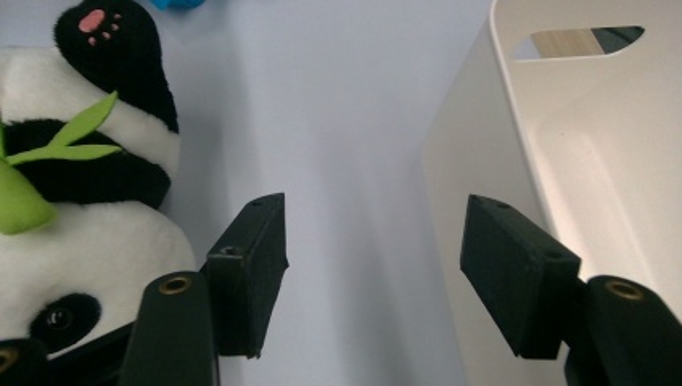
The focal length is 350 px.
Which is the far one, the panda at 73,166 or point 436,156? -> The farther one is point 436,156.
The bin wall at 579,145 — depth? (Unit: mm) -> Depth: 294 millimetres.
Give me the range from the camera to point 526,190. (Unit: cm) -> Close to 13.9 centimetres.
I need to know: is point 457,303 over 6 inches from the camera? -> yes
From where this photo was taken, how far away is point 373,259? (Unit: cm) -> The depth is 26.5 centimetres.
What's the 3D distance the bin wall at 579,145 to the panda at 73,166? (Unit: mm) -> I get 355 millimetres.
